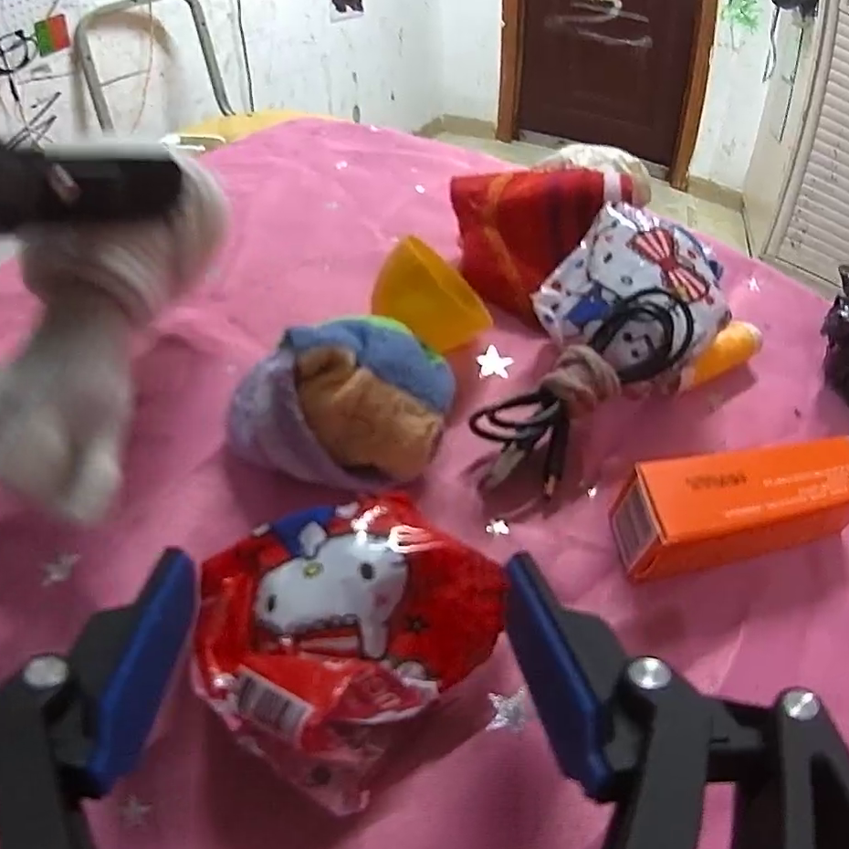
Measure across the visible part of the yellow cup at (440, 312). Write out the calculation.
Physical span ≈ 3.8 cm
Edge pixels: (383, 264), (472, 339)
Apparent span = √((472 - 383)² + (339 - 264)²) = 116 px
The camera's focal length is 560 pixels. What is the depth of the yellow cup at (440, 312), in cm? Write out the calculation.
Distance from the camera = focal length · physical span / apparent span = 560 · 3.8 / 116 = 18.3 cm
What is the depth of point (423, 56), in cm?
201.8
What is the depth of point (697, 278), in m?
0.15
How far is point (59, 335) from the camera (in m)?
0.13
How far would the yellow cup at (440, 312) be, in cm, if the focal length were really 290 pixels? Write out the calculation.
Distance from the camera = focal length · physical span / apparent span = 290 · 3.8 / 116 = 9.5 cm
